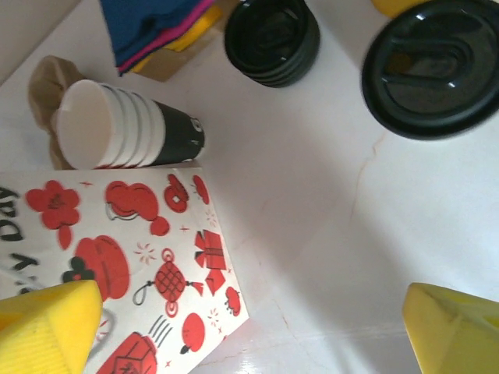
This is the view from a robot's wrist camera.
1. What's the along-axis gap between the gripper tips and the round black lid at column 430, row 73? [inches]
5.1 inches
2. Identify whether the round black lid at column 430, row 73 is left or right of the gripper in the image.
Right
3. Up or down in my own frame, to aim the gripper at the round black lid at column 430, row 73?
Up
